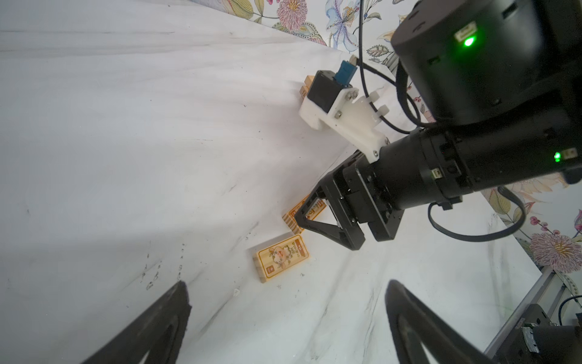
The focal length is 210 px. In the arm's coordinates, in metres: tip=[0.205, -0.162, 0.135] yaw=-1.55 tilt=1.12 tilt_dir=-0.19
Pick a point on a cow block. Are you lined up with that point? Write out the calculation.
Cow block: pixel (281, 258)
Going straight down, the gripper lands at: (230, 313)
Offset right in the image ≈ 0.044 m
Offset up in the image ≈ 0.047 m
Image right, in the arm's axes = (cos(yaw), sin(yaw)) = (cos(-1.55), sin(-1.55)) = (0.021, -1.000)
Image up, in the arm's axes = (-sin(yaw), cos(yaw)) = (1.000, 0.021)
Move = offset right × image right + offset up × image up = 0.044 × (0.021, -1.000) + 0.047 × (1.000, 0.021) = (0.048, -0.043) m
Target = tip + move = (0.205, -0.162) + (0.048, -0.043) = (0.253, -0.205) m
Length of the move = √(0.048² + (-0.043)²) = 0.064 m
Lined up (within 0.02 m)? 0.064 ≥ 0.02, so no
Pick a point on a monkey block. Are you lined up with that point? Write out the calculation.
Monkey block: pixel (292, 220)
Going straight down, the gripper lands at: (230, 313)
Offset right in the image ≈ 0.059 m
Offset up in the image ≈ 0.092 m
Image right, in the arm's axes = (cos(yaw), sin(yaw)) = (cos(-1.55), sin(-1.55)) = (0.021, -1.000)
Image up, in the arm's axes = (-sin(yaw), cos(yaw)) = (1.000, 0.021)
Move = offset right × image right + offset up × image up = 0.059 × (0.021, -1.000) + 0.092 × (1.000, 0.021) = (0.093, -0.057) m
Target = tip + move = (0.205, -0.162) + (0.093, -0.057) = (0.298, -0.219) m
Length of the move = √(0.093² + (-0.057)²) = 0.109 m
Lined up (within 0.02 m)? 0.109 ≥ 0.02, so no
